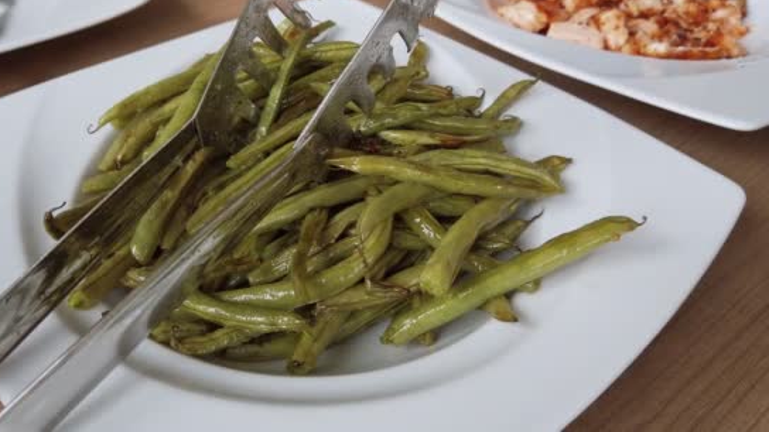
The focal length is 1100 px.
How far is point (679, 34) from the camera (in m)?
0.672
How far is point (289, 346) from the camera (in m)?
0.451
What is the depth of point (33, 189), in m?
0.491
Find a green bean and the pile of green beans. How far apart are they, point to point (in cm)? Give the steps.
Green bean: pixel (506, 278), depth ~ 44.2 cm
Pile of green beans: pixel (341, 226), depth ~ 47.0 cm
Gap across the image ~ 6.9 cm
Depth gap = 47.0 - 44.2 = 2.8 cm
Distance = sqrt(gap across the image**2 + depth gap**2) = sqrt(6.9**2 + 2.8**2) = 7.4 cm
